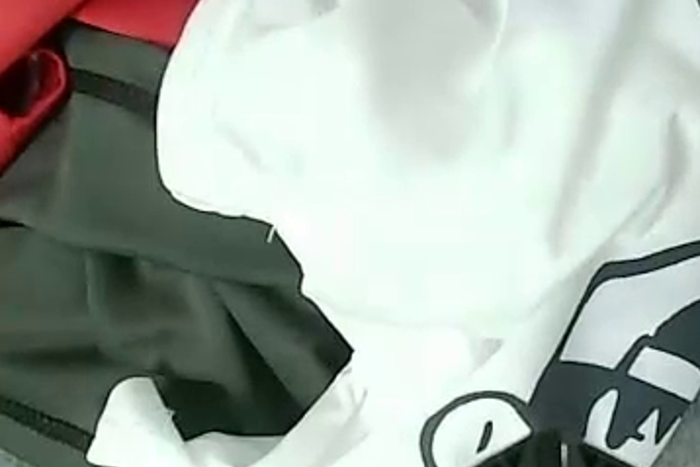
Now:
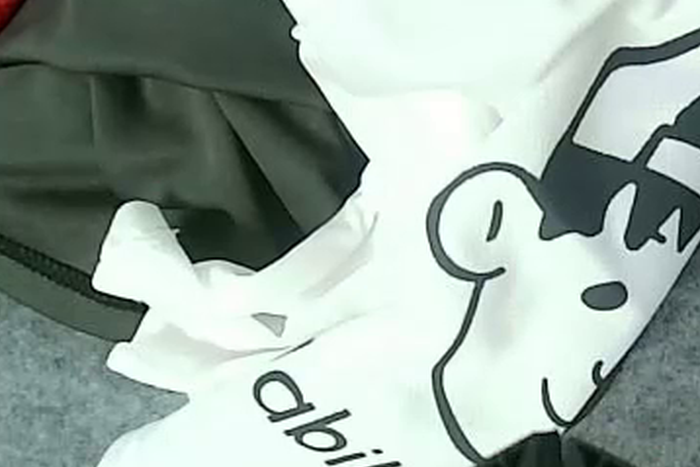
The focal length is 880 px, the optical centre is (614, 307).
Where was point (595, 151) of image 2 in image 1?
[580, 362]
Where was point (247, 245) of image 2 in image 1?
[239, 415]
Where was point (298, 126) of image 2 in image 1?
[291, 306]
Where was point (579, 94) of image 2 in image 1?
[567, 316]
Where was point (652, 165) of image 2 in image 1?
[632, 372]
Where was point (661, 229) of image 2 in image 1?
[640, 428]
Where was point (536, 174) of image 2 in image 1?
[525, 399]
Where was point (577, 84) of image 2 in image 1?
[565, 310]
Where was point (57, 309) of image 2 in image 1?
[44, 457]
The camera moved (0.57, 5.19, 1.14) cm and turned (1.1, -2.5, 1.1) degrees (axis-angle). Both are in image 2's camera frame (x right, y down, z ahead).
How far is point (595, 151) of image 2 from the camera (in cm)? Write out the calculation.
Match in image 1: (580, 362)
Lens distortion: small
Without the rotation = (580, 362) rotated by (-1.1, 2.5, -1.1) degrees = (620, 379)
Parallax in y = 379 - 151 = 228 px
Pixels from centre = 379 - 307 = 72 px
Depth = (focal length * move down - pixels from centre * move ahead) / parallax = (880 * 5.19 - 72 * 1.14) / 228 = (4567.2 - 82.08) / 228 = 4485.12 / 228 = 19.7 cm
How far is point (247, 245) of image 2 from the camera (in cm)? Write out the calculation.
Match in image 1: (239, 415)
Lens distortion: small
Without the rotation = (239, 415) rotated by (-1.1, 2.5, -1.1) degrees = (285, 437)
Parallax in y = 437 - 245 = 192 px
Pixels from centre = 437 - 307 = 130 px
Depth = (focal length * move down - pixels from centre * move ahead) / parallax = (880 * 5.19 - 130 * 1.14) / 192 = (4567.2 - 148.2) / 192 = 4419 / 192 = 23.0 cm
